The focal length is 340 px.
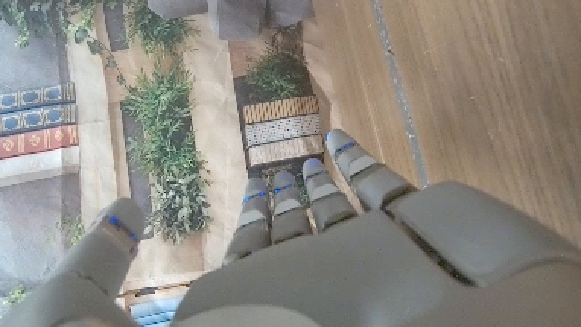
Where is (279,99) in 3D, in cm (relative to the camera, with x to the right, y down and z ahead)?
(-1.9, -9.3, 53.2)

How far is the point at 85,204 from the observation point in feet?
1.677

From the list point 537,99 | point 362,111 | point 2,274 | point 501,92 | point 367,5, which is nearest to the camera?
point 537,99

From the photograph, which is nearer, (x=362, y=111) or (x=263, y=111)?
(x=362, y=111)

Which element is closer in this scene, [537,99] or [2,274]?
[537,99]

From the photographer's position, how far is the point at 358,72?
0.393 m

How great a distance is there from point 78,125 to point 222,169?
0.238 metres

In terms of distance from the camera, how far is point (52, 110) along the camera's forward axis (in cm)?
52.4

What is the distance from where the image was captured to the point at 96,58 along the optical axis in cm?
52.7

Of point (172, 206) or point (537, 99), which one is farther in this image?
point (172, 206)

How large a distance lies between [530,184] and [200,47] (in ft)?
1.568

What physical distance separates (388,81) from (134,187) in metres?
0.408

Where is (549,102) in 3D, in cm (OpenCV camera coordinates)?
(10.1, -2.2, 13.6)

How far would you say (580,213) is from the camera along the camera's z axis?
136mm

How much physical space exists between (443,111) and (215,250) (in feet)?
1.277

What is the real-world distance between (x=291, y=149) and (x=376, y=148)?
16.8 cm

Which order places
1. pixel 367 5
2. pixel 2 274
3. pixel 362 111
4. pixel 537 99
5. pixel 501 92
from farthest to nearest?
pixel 2 274 → pixel 362 111 → pixel 367 5 → pixel 501 92 → pixel 537 99

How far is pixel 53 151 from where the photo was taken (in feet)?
1.700

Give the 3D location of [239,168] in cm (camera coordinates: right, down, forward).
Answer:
(-7.9, 0.6, 52.3)

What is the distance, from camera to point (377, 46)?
0.307 m

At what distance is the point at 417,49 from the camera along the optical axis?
23.5 centimetres

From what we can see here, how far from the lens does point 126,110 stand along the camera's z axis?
0.527 m
